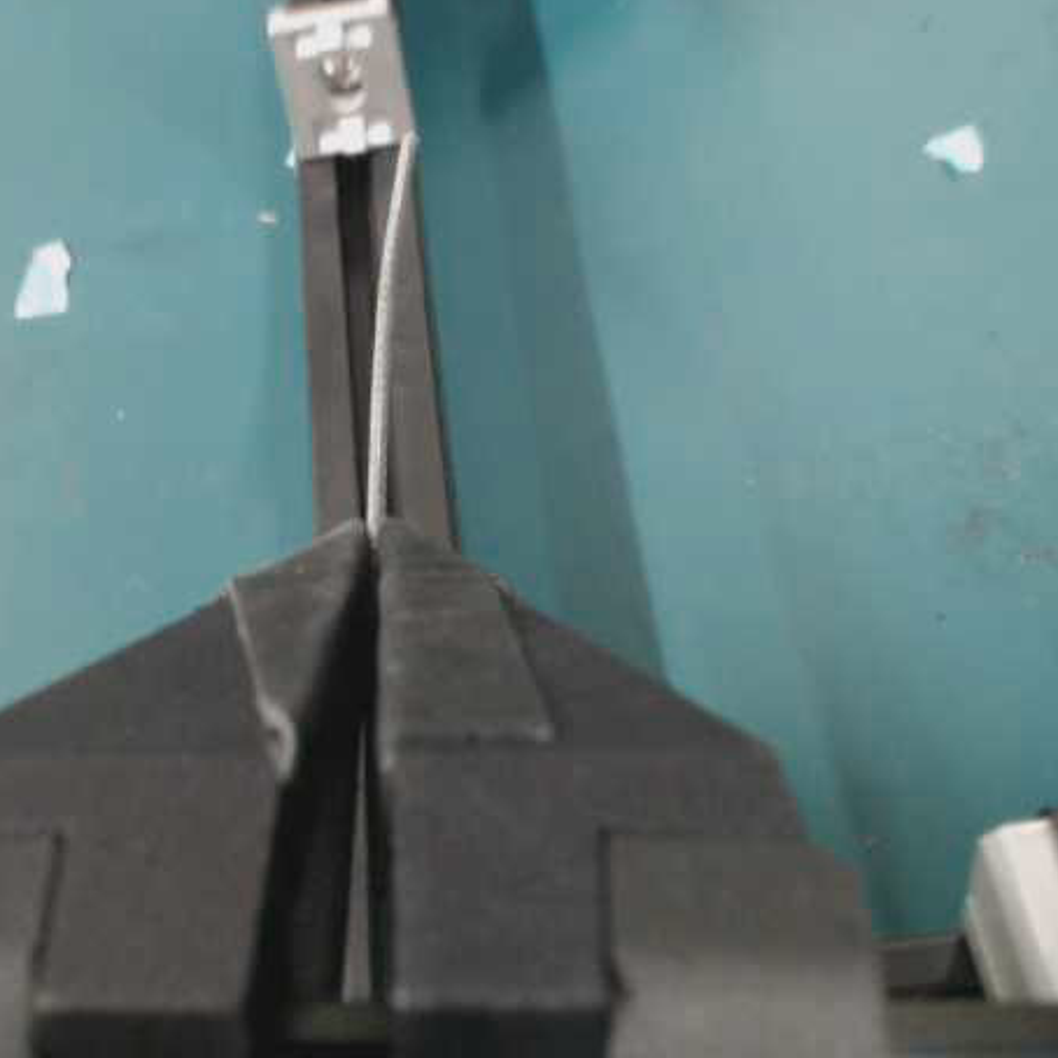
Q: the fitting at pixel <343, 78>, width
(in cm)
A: 2.0 cm
